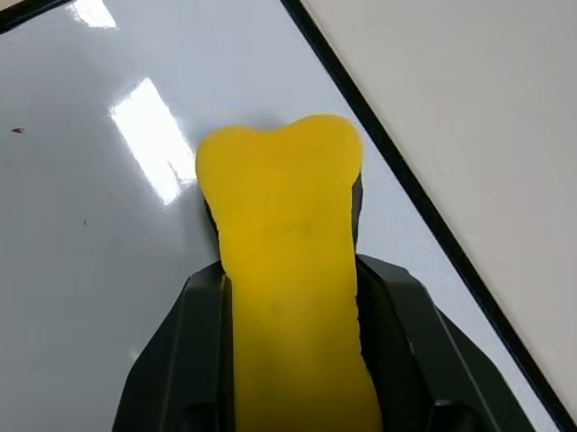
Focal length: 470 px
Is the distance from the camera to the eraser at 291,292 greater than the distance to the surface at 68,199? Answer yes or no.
No
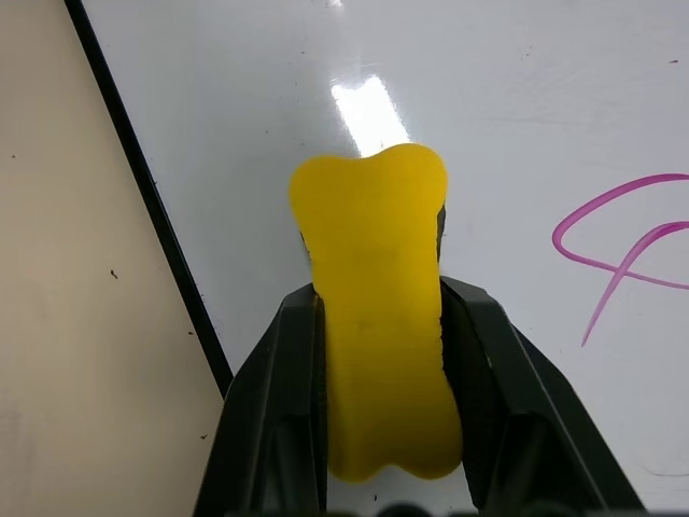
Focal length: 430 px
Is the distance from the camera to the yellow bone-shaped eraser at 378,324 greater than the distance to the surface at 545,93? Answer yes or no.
No
